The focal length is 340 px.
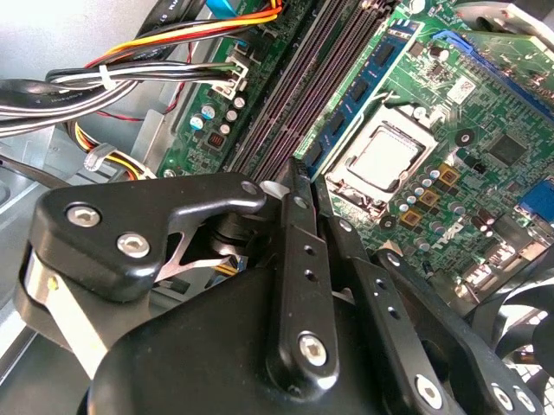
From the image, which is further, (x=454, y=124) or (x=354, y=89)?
(x=454, y=124)

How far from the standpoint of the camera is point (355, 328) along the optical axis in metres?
0.085

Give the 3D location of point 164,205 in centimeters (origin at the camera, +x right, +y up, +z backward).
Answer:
(-2.9, 0.0, -9.0)

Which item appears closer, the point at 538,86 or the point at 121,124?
the point at 538,86

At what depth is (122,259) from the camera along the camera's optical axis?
6.9 cm

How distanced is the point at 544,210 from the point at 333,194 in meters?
0.143

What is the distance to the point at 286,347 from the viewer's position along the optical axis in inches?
2.49

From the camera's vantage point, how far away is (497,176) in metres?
0.226

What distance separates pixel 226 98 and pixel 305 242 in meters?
0.123

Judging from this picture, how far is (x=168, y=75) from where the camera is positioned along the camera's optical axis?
0.146m

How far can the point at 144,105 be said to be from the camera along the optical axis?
214mm

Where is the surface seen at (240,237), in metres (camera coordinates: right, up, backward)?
(-0.012, -0.011, -0.115)

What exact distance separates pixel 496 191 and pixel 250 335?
0.227m

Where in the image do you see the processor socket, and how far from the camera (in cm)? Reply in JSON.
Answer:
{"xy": [384, 159], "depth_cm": 21.4}

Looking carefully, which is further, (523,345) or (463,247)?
(463,247)

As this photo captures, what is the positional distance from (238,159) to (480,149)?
0.154 metres

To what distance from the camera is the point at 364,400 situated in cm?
6.7

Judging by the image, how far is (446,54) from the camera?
6.98 inches
